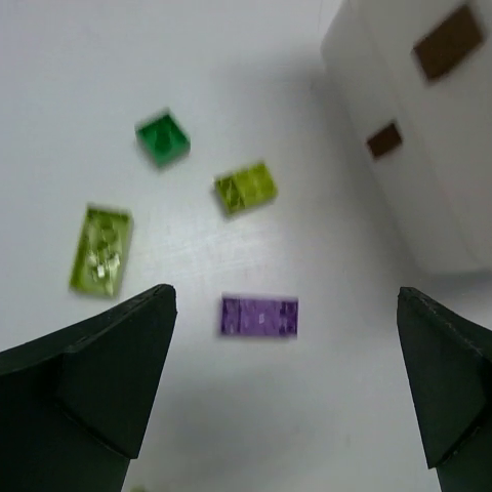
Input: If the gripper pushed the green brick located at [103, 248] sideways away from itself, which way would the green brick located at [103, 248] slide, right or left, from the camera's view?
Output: Left.
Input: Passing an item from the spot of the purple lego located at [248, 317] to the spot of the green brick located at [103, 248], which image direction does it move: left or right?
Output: Left.
